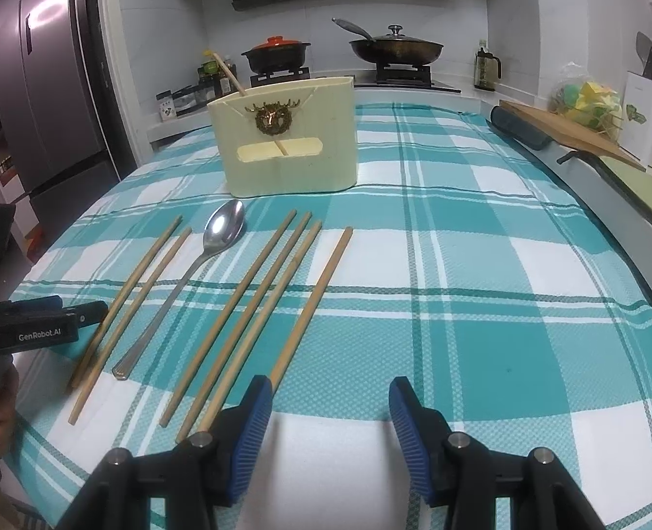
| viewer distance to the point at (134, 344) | 19 centimeters |
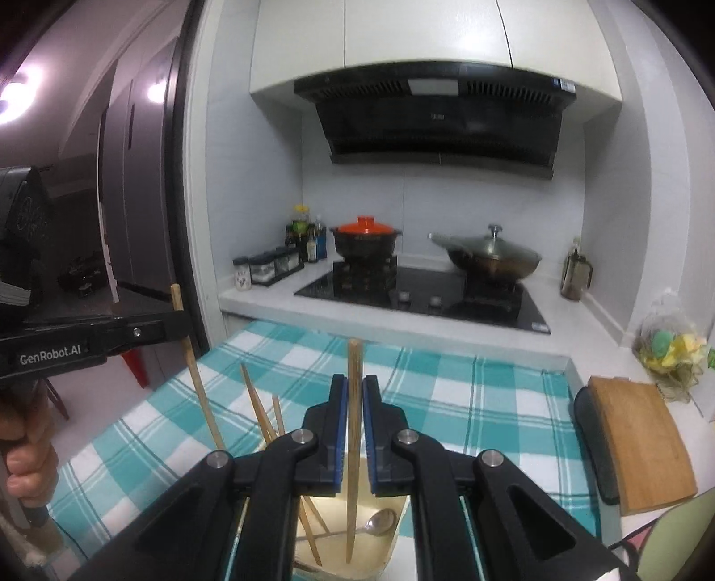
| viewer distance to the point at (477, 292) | 78 centimeters |
